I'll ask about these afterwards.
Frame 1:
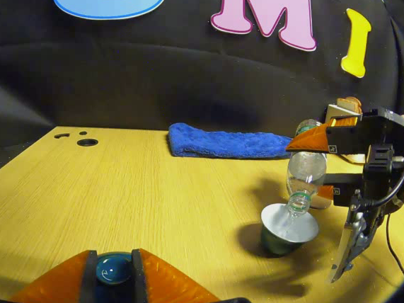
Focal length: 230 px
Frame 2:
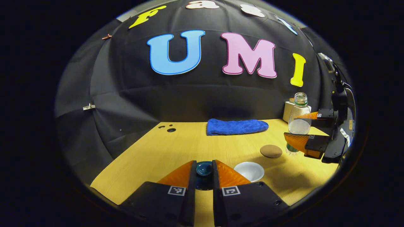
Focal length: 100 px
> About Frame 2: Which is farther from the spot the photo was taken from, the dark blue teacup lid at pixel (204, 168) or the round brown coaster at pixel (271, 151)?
the round brown coaster
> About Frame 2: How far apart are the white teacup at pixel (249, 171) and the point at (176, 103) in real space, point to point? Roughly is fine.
approx. 21 inches
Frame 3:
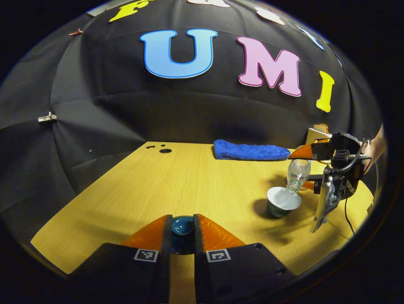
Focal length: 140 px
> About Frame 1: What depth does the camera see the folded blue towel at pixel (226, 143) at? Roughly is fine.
approx. 24 inches
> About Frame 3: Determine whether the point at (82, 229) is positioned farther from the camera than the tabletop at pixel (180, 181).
no
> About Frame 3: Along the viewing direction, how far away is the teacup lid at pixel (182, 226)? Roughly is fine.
approx. 5 inches
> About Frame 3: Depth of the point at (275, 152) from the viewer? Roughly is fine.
approx. 21 inches
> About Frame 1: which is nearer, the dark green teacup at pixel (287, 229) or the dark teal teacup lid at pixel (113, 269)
the dark teal teacup lid
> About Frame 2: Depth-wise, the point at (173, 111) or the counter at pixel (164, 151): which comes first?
the counter at pixel (164, 151)
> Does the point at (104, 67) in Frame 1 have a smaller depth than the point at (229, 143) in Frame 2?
no
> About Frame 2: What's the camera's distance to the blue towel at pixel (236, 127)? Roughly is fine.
approx. 21 inches
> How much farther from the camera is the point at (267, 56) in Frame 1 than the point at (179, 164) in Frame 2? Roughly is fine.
11 inches
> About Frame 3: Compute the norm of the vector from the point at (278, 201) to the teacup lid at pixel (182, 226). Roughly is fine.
approx. 9 inches
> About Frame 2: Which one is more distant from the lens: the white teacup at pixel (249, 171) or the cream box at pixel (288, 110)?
the cream box
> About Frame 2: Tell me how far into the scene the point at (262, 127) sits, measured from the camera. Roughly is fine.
approx. 18 inches
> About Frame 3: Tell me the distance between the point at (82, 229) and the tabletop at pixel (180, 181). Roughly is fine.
approx. 11 inches
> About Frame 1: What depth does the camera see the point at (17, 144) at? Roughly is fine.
approx. 21 inches
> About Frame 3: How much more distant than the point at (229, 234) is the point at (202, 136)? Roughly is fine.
approx. 22 inches
